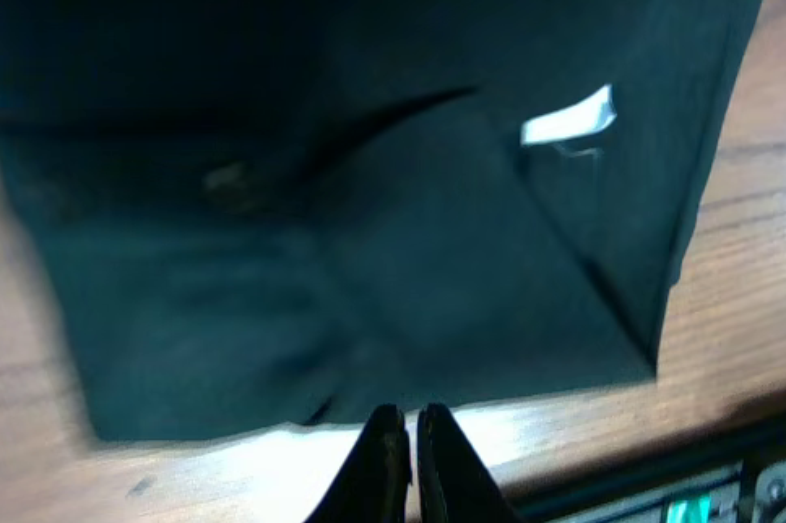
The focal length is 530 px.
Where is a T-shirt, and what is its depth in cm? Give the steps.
Location: (345, 229)
Opposite edges: (8, 196), (700, 196)
Span in pixels = 700 - 8 = 692 px
Actual span ~ 24.5 cm
Depth = focal length * actual span / span in pixels = 530 * 24.5 / 692 = 18.8 cm
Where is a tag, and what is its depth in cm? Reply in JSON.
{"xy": [569, 119], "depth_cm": 18.9}
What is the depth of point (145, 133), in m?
0.163
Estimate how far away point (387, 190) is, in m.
0.185
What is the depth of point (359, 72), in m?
0.169
